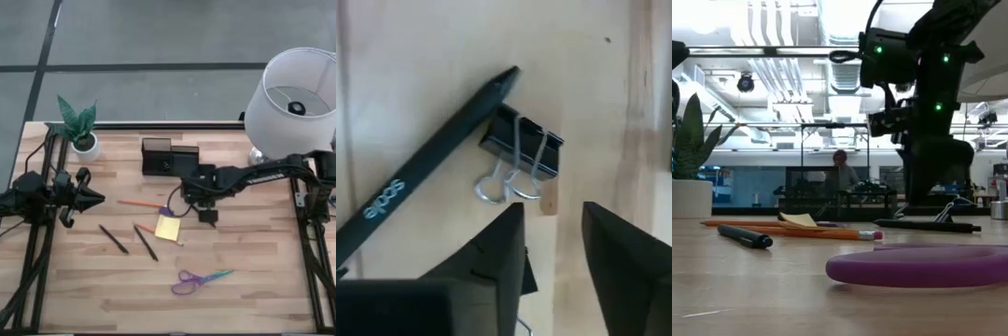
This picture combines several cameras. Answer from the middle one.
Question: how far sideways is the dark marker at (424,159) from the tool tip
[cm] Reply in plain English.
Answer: Around 5.1 centimetres left.

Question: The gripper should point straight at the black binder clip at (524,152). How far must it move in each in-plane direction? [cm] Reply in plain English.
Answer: 1.3 centimetres left and 1.6 centimetres up in the gripper frame.

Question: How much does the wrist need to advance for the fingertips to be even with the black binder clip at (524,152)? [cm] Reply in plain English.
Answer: I'd say 2.7 centimetres.

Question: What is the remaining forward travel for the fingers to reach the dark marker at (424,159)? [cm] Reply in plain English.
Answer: Around 1.5 centimetres forward.

